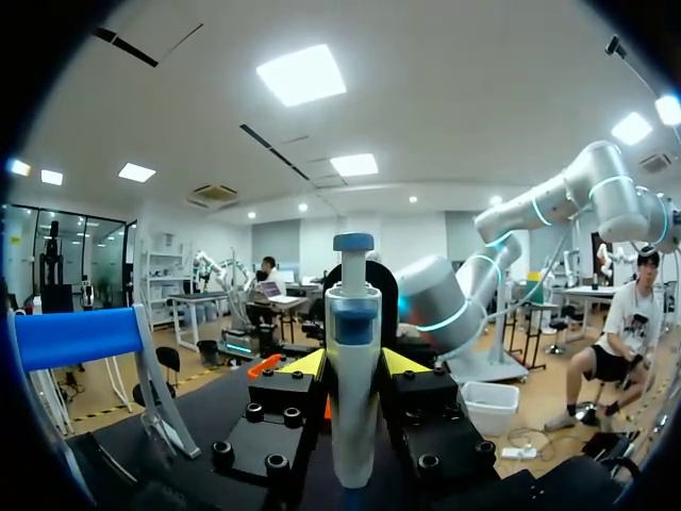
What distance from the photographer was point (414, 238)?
5186mm

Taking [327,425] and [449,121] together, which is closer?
[327,425]

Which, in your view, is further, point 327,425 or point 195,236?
point 195,236

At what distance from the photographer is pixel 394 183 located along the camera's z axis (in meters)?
3.658

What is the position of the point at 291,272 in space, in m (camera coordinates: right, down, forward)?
(-1.572, 0.160, 5.787)

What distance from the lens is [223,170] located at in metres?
2.796

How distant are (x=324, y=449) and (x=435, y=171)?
3.704m

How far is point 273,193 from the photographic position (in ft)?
13.351

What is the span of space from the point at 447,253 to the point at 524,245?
7.202ft

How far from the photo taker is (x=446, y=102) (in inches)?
62.25

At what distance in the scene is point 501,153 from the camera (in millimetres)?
2284

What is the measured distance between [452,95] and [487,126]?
2.215 ft

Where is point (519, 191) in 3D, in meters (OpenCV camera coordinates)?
(3.163, -1.404, 3.202)

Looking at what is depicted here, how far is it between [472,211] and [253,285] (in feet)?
16.584

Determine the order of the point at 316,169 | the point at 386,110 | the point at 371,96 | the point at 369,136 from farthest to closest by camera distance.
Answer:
the point at 316,169 > the point at 369,136 > the point at 386,110 > the point at 371,96

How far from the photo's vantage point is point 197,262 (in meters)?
2.303

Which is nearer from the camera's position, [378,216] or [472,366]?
[472,366]

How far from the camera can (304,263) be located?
5771 millimetres

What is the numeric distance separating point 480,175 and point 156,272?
20.461 ft

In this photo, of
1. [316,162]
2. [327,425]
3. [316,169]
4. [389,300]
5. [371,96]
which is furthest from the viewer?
[316,169]

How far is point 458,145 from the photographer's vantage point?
2325 millimetres

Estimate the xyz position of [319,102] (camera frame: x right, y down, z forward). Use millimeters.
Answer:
(-290, -1510, 1681)

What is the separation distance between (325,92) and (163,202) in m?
4.248
